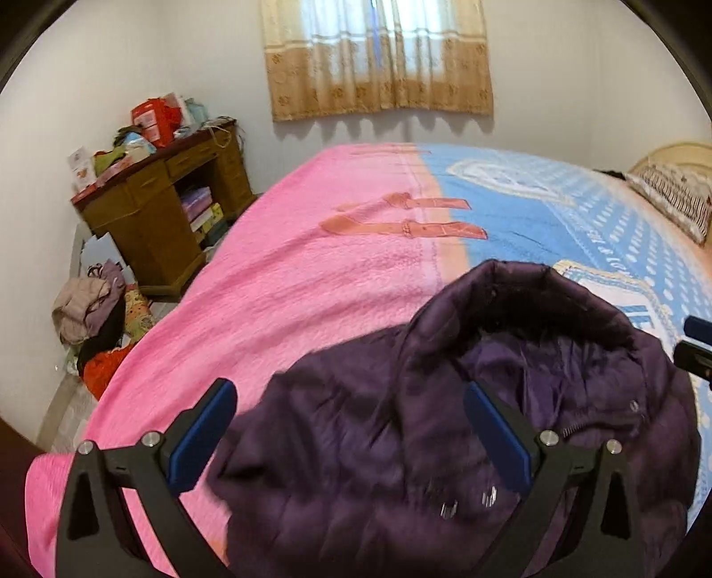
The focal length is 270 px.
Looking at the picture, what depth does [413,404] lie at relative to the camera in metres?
0.149

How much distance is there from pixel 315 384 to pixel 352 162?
0.699 metres

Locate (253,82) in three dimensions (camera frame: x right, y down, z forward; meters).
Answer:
(-0.644, -1.505, 1.324)

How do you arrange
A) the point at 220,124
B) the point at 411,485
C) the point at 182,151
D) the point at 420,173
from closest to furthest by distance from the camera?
the point at 411,485
the point at 420,173
the point at 182,151
the point at 220,124

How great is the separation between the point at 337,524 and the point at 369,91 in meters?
1.851

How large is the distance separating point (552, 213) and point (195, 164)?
64.95 inches

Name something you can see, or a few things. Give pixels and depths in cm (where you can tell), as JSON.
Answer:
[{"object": "curtained window", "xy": [378, 58]}, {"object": "pillow", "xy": [672, 200]}, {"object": "cluttered wooden desk", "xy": [151, 214], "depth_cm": 98.5}, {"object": "dark purple padded jacket", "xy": [378, 449], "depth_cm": 15.0}]

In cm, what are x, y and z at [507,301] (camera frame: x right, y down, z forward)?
(12.9, -0.1, 19.3)

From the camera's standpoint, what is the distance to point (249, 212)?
1.695ft

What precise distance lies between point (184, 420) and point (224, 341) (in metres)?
0.195

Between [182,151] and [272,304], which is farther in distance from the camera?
[182,151]

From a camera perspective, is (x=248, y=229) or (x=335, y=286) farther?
(x=248, y=229)

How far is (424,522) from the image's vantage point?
4.37 inches

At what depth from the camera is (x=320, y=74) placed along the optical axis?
1.242 metres

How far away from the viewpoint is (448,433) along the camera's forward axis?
0.141 m

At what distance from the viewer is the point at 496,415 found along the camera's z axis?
7.3cm

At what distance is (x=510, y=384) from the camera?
17.8 centimetres

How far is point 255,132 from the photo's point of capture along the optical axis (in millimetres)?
1597
